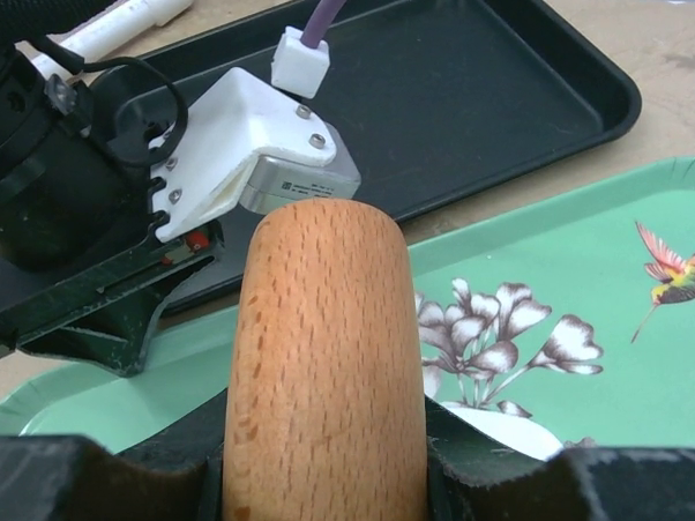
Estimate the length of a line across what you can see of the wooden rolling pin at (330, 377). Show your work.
Actual size ≈ 3.1 cm
Endpoints: (231, 377), (420, 377)
Size in the image = 420 − 231 = 189 px
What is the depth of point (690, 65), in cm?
33.9
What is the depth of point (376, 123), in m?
0.353
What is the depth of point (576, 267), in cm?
27.1
